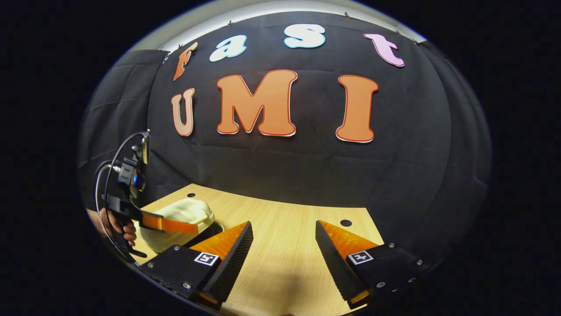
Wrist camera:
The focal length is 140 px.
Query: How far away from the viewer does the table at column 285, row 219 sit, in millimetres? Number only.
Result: 556
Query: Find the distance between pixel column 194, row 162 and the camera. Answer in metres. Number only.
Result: 0.720
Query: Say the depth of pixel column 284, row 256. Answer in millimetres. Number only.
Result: 354
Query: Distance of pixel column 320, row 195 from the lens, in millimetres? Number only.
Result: 610
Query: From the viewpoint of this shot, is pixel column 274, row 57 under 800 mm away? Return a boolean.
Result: True
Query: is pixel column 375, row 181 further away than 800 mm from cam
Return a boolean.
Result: False
